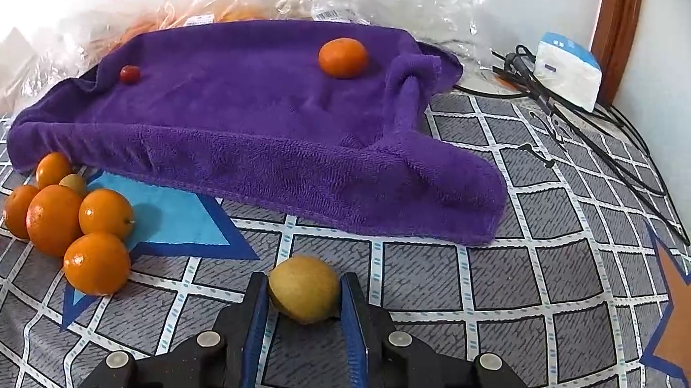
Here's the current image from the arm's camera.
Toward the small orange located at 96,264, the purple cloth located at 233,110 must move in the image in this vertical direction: down.
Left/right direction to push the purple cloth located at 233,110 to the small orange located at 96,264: left.
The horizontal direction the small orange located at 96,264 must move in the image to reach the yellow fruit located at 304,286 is right.
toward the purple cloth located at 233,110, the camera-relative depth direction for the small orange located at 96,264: farther
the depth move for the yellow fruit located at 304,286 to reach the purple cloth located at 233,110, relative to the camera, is farther
